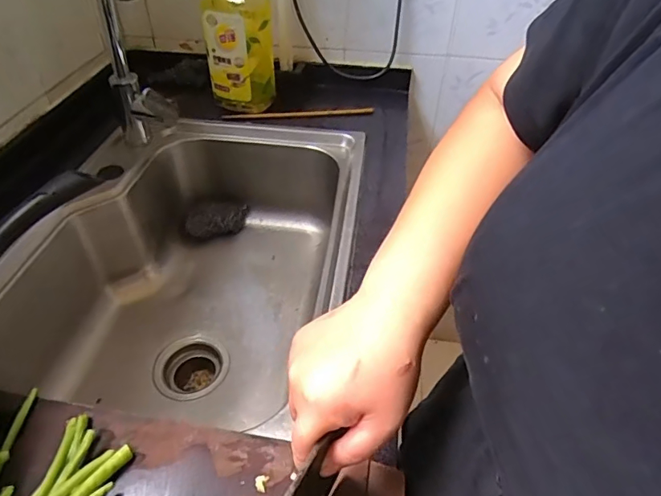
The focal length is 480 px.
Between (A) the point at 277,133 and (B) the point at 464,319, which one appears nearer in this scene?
(B) the point at 464,319

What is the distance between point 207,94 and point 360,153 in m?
0.39

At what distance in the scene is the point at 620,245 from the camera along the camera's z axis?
0.17 m

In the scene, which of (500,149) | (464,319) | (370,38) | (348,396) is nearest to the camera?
(464,319)

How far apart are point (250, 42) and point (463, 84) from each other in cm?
43.2

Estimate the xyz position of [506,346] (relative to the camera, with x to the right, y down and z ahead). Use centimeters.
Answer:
(7.2, 4.0, 19.9)

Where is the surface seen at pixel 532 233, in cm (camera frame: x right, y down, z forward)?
(8.6, -0.6, 20.4)

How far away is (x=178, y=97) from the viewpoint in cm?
94.6

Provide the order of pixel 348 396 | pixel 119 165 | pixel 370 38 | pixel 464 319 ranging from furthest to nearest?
1. pixel 370 38
2. pixel 119 165
3. pixel 348 396
4. pixel 464 319

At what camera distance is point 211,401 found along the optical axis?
2.159 feet

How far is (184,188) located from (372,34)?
0.46 metres

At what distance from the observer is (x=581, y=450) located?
16.1 cm

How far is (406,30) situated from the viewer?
2.941 ft

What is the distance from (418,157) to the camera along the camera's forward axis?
104.8cm

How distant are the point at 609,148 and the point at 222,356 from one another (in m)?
0.62

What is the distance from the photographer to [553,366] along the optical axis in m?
0.18

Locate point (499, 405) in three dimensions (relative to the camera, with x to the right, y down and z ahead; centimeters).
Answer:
(7.0, 6.5, 20.0)

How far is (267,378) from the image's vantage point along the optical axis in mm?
690

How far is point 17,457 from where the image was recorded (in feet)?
1.23

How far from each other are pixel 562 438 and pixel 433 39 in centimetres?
87.5

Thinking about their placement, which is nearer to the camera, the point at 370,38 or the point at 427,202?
the point at 427,202

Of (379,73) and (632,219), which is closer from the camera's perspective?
(632,219)

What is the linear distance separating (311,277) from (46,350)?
416 millimetres
